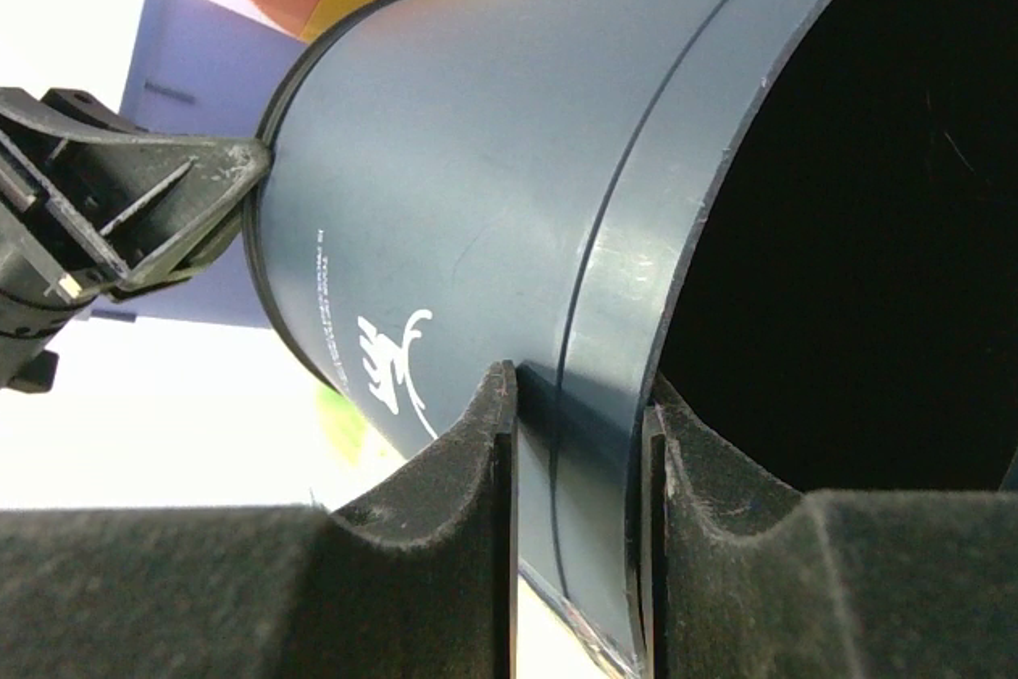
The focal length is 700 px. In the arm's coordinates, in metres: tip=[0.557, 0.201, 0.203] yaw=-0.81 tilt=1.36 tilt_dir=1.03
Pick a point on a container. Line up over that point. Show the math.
Container: at (478, 178)
Spot straight below the gripper: (900, 430)
Error right in the picture: about -0.008 m
Error up in the picture: about 0.044 m
Picture right, in the arm's axes = (cos(yaw), sin(yaw)) = (cos(-0.81), sin(-0.81)) = (0.689, -0.724)
Picture up, in the arm's axes = (-sin(yaw), cos(yaw)) = (0.724, 0.689)
Move = error right * picture right + error up * picture up = -0.008 * (0.689, -0.724) + 0.044 * (0.724, 0.689) = (0.026, 0.036) m
New position = tip + move = (0.557, 0.201) + (0.026, 0.036) = (0.583, 0.237) m
Distance to move = sqrt(0.026^2 + 0.036^2) = 0.044 m
Lined up before the move (within 0.02 m)? 0.044 >= 0.02, so no
